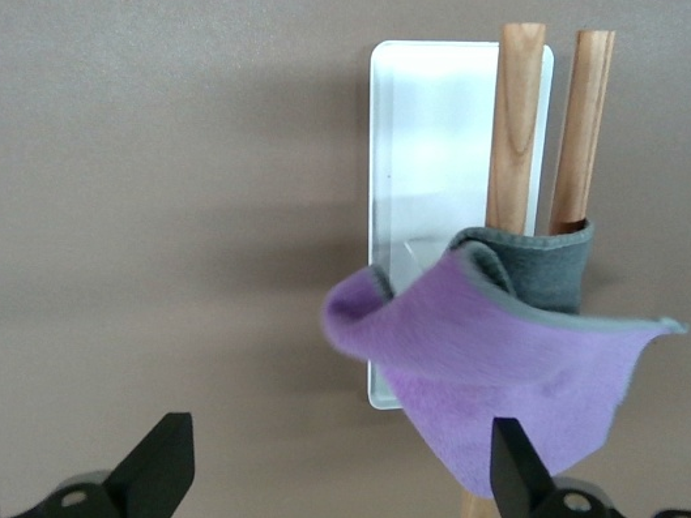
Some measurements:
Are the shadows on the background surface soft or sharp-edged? The shadows are soft and blurry.
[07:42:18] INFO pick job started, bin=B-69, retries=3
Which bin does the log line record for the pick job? Bin B-69
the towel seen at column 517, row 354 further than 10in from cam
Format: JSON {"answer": false}
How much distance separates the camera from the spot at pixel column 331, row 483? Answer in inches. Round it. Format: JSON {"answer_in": 15}
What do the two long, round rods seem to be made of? Light-coloured wood
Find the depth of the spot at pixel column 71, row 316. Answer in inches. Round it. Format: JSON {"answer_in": 13}
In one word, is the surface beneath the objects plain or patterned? Plain
